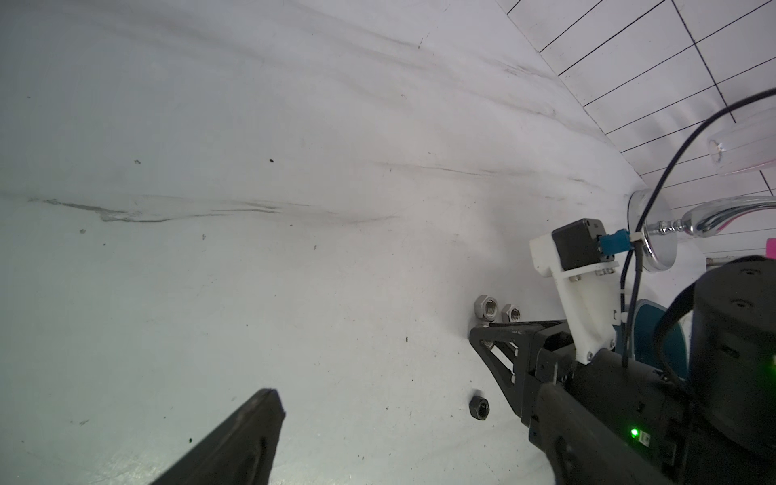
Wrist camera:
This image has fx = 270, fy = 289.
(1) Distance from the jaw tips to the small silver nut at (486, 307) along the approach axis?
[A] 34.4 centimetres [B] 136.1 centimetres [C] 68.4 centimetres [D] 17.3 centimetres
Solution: D
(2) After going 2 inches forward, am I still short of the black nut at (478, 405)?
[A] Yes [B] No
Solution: A
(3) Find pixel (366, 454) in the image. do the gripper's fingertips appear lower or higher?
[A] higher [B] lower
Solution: A
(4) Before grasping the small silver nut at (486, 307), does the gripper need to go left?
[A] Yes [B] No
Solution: B
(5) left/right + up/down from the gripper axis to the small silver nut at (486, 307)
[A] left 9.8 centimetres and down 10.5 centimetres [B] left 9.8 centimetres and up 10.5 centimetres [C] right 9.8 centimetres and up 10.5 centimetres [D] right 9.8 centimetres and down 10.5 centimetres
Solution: D
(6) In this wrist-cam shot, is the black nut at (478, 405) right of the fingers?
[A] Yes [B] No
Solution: A
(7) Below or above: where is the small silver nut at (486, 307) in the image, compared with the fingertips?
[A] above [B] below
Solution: A
